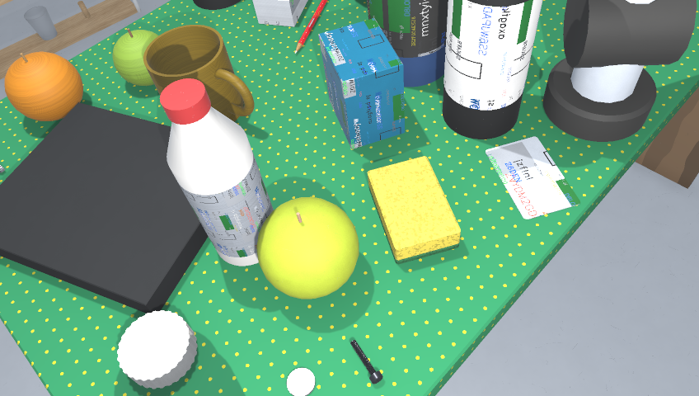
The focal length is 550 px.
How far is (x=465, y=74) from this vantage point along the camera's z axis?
0.483 meters

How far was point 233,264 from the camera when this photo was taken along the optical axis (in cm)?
47.9

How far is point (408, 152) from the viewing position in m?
0.538

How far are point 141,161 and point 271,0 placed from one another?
258mm

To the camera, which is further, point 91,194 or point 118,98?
point 118,98

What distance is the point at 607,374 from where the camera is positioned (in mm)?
1268

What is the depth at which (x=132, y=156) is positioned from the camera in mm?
538

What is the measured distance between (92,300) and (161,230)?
0.083 m

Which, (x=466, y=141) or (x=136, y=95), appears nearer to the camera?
(x=466, y=141)

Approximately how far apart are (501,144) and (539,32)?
180 mm

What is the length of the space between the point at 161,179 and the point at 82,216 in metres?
0.077

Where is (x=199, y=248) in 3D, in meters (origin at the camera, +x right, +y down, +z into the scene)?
(-0.135, 0.046, 0.492)

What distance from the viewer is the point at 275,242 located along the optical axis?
407mm

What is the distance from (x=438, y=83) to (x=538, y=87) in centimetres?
10.4

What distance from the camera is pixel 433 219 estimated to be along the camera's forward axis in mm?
455

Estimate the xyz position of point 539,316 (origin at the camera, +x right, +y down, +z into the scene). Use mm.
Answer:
(475, 296, 1366)

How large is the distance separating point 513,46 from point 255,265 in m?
0.286

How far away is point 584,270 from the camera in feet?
4.688

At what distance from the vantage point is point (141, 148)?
1.780ft

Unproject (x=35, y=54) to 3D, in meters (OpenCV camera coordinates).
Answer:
(-0.334, -0.153, 0.580)

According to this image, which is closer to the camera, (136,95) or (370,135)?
(370,135)
